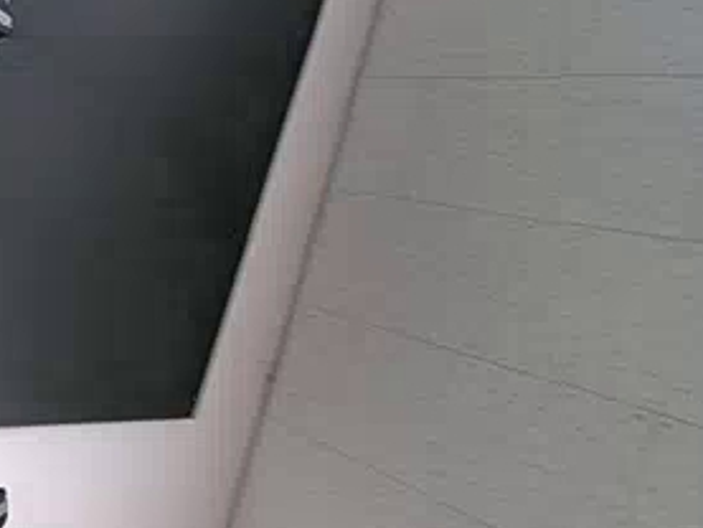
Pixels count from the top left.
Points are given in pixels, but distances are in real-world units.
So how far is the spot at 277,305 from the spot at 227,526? about 0.58 m
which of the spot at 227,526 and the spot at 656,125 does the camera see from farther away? the spot at 227,526
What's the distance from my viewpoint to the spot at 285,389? about 1.35 m
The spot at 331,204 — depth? about 1.38 m
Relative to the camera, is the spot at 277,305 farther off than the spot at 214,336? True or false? true
